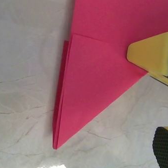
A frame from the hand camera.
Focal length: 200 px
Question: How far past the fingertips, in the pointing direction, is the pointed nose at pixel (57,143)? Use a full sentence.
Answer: The fingertips would draw even with the pointed nose at pixel (57,143) after a forward move of 1.9 in.

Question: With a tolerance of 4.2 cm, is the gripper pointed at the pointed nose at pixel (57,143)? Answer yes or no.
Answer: No.

